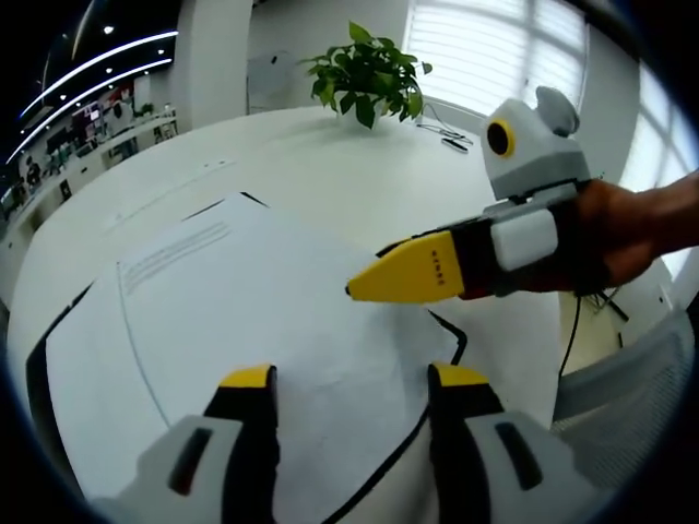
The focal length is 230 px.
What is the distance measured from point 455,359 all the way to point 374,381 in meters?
0.07

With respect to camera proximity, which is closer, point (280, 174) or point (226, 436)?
point (226, 436)

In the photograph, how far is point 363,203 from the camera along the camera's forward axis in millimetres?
296

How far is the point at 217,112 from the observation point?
189.5cm

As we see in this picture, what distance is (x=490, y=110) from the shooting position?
1.44 m

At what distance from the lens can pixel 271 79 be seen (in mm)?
2178

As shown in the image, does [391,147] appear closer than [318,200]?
No

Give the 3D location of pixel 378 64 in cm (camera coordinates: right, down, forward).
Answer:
(8.1, -60.7, 51.0)

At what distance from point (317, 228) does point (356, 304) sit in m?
0.11

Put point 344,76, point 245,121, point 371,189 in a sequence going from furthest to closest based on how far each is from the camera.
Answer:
point 245,121 > point 344,76 > point 371,189

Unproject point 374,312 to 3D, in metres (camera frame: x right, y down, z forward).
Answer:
(0.016, 0.037, 0.165)

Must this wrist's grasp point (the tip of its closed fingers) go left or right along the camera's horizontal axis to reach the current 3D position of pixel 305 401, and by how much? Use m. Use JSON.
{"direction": "left", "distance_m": 0.031}

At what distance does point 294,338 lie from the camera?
14.3cm

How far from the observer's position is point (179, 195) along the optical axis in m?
0.28

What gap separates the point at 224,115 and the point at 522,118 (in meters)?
2.99

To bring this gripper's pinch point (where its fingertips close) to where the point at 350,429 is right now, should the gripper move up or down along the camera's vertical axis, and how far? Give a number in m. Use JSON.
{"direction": "down", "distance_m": 0.035}

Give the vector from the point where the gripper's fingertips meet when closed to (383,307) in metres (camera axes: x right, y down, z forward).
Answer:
(0.020, -0.025, 0.054)

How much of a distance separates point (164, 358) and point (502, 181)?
274 millimetres

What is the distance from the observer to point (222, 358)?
124 mm

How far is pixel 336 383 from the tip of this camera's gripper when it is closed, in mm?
21

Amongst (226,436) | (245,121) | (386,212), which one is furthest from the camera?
(245,121)

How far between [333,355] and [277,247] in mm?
115

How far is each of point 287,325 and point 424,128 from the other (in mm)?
1094

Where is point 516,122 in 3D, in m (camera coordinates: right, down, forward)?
(0.100, -0.085, 0.094)

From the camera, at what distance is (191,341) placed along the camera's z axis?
0.13 meters

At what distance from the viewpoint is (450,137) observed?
0.87 m

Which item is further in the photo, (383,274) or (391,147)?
(391,147)
